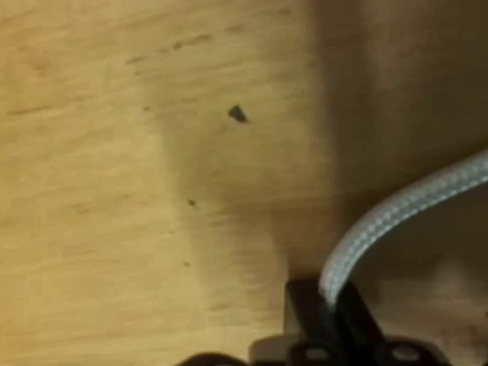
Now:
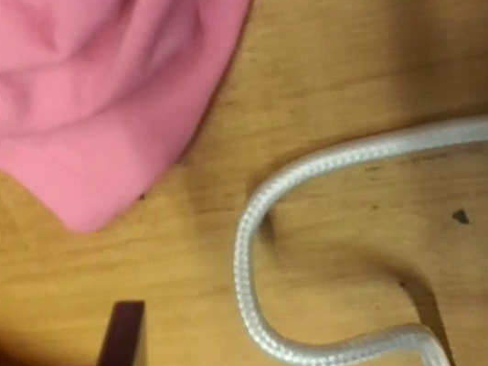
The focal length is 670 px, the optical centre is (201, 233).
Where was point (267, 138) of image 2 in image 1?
[15, 28]
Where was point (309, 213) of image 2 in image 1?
[78, 120]
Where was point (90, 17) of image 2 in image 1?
out of view
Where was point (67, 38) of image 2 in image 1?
out of view
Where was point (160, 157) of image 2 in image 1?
out of view
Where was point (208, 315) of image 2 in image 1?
out of view
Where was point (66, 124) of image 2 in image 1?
out of view
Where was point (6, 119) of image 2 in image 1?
out of view
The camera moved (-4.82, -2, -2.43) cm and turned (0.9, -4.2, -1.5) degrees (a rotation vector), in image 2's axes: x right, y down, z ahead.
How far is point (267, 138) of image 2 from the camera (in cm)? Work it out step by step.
In image 1: (15, 28)
Lens distortion: small
Corrected for the turn = (15, 28) rotated by (-0.9, 4.2, 1.5) degrees = (73, 39)
Disparity in x = 73 - 267 = -194 px
Pixels from centre = 73 - 201 = -128 px
Depth = (focal length · move right - pixels from centre · move ahead) / disparity = (670 · (-4.82) - (-128) · (-2.43)) / (-194) = (-3229.4 - 311.04) / (-194) = -3540.44 / (-194) = 18.2 cm
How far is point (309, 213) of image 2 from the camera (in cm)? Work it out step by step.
In image 1: (78, 120)
Lens distortion: small
Corrected for the turn = (78, 120) rotated by (-0.9, 4.2, 1.5) degrees = (131, 129)
Disparity in x = 131 - 309 = -178 px
Pixels from centre = 131 - 201 = -70 px
Depth = (focal length · move right - pixels from centre · move ahead) / disparity = (670 · (-4.82) - (-70) · (-2.43)) / (-178) = (-3229.4 - 170.1) / (-178) = -3399.5 / (-178) = 19.1 cm
